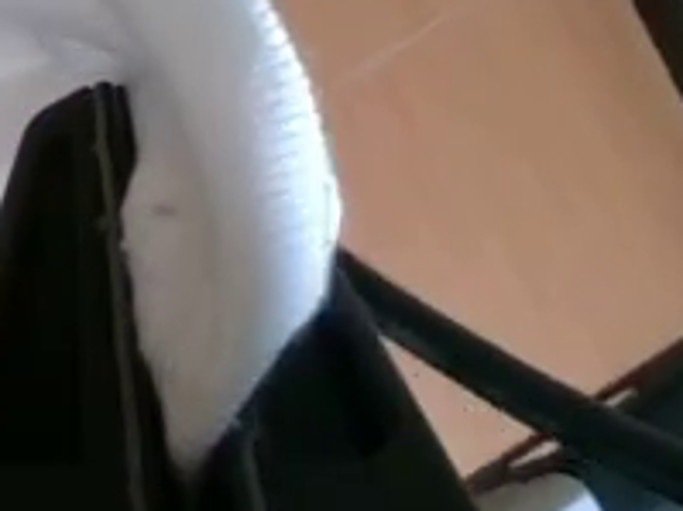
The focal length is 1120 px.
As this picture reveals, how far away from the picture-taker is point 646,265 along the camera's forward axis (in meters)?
1.725

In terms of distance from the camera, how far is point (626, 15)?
174.5 cm

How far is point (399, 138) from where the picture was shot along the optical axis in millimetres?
1558

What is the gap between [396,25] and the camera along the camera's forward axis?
1.569m

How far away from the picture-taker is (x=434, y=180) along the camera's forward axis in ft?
5.179

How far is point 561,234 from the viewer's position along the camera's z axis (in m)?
1.665

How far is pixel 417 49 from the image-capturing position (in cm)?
158.1
